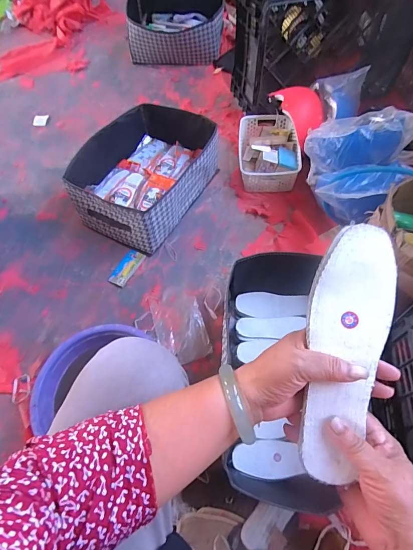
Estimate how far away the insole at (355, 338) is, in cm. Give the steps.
Opposite edges: (365, 224), (322, 483)
Actual span ≈ 24.1 cm
Apparent span = √((365 - 322)² + (483 - 224)²) = 263 px
Focal length ≈ 340 px
Depth = focal length · actual span / apparent span = 340 · 24.1 / 263 = 31.2 cm
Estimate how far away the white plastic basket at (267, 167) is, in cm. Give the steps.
Opposite edges: (270, 114), (270, 193)
Actual span ≈ 27.5 cm
Apparent span = 193 - 114 = 79 px
Depth = focal length · actual span / apparent span = 340 · 27.5 / 79 = 118.4 cm
